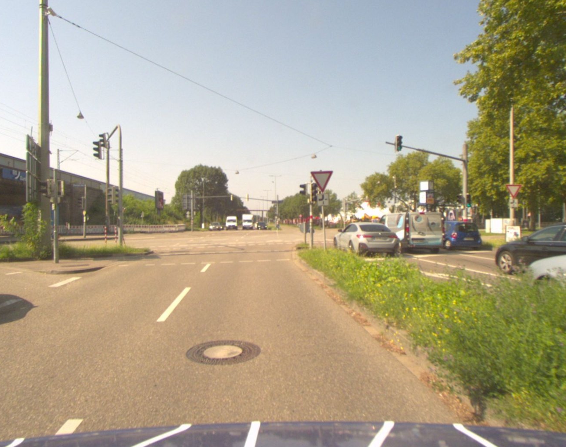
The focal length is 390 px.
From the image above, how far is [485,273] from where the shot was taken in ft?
41.1

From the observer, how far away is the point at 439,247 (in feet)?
58.2

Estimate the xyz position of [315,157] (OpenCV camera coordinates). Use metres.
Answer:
(3.04, -6.59, 39.65)

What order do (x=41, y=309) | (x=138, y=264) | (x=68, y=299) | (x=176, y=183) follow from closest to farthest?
1. (x=41, y=309)
2. (x=68, y=299)
3. (x=138, y=264)
4. (x=176, y=183)

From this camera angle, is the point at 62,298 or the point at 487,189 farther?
the point at 487,189

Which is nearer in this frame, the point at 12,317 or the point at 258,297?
the point at 12,317

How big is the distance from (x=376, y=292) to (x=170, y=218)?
65.3m

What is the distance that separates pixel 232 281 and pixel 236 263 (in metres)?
4.18

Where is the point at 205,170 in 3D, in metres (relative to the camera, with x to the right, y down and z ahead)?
(-15.63, -10.31, 76.53)

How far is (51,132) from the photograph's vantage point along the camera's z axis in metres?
16.0

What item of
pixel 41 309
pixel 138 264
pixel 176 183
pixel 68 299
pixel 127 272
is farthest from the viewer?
pixel 176 183

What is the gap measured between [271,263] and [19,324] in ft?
31.0

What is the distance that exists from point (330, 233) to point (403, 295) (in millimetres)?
34528

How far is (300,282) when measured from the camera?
10213mm

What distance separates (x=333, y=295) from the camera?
7788 millimetres

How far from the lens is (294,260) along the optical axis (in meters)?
15.6

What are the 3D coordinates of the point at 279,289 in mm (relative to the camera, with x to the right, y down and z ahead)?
(-135, 1546, 9167)

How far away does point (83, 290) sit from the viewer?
9.23m

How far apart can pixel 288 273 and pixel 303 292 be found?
316 cm

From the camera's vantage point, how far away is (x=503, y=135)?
4721 centimetres

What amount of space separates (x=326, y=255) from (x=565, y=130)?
42.5 m

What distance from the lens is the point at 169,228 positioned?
179 feet
